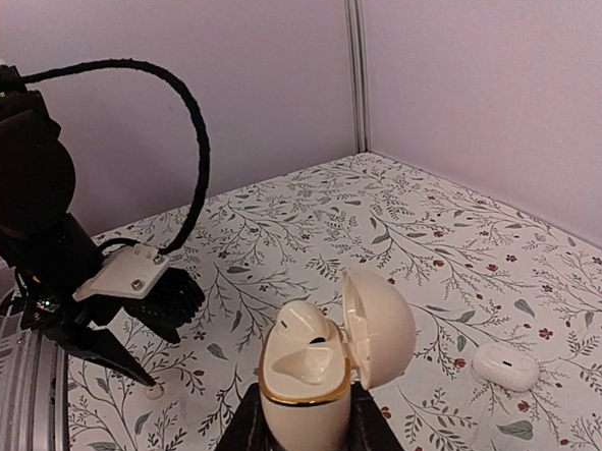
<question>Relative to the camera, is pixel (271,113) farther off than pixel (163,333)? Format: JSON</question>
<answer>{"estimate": true}</answer>
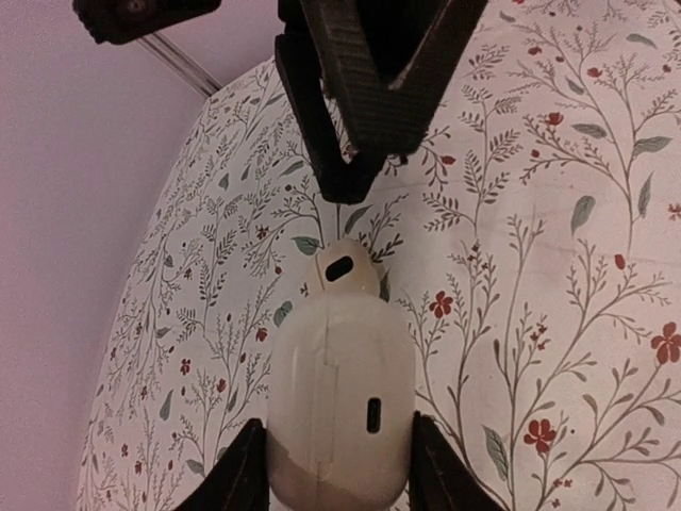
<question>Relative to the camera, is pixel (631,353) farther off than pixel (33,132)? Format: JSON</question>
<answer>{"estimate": false}</answer>
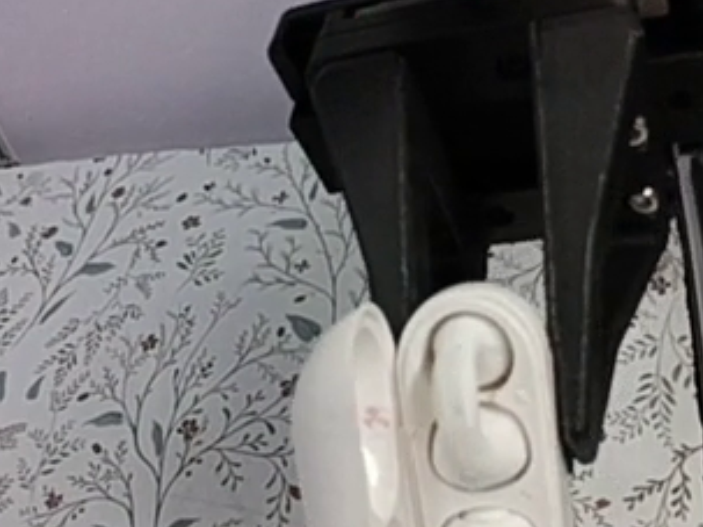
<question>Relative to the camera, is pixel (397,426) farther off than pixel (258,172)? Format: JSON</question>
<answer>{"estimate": false}</answer>
